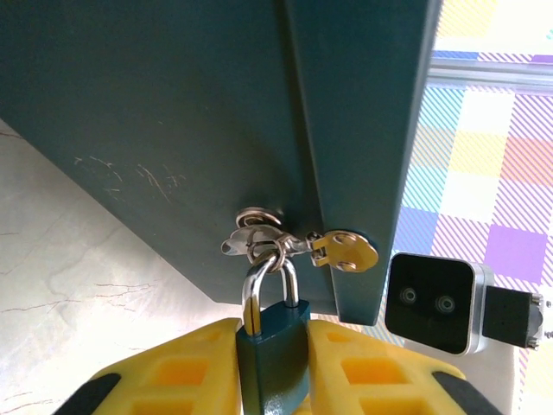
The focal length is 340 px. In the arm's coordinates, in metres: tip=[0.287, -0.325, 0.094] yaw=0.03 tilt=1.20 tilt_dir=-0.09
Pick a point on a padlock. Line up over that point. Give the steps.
Padlock: pixel (271, 341)
Spot straight below the gripper: (73, 270)
Offset right in the picture ≈ -0.010 m, after correcting for the viewing angle (in raw pixels, the point is right of the landing spot)
Offset up in the picture ≈ 0.011 m, after correcting for the viewing angle (in raw pixels, the point is below the landing spot)
Picture right, in the arm's axes = (cos(yaw), sin(yaw)) = (cos(0.03), sin(0.03)) = (1.000, 0.030)
Picture up, in the arm's axes = (-sin(yaw), cos(yaw)) = (-0.030, 1.000)
Move = offset right · picture right + offset up · picture up = -0.010 · (1.000, 0.030) + 0.011 · (-0.030, 1.000) = (-0.010, 0.011) m
Goal = tip + move = (0.287, -0.325) + (-0.010, 0.011) = (0.277, -0.314) m
Distance to move = √((-0.010)² + 0.011²) = 0.015 m
Lined up to begin with (within 0.02 m)? 0.015 < 0.02, so yes
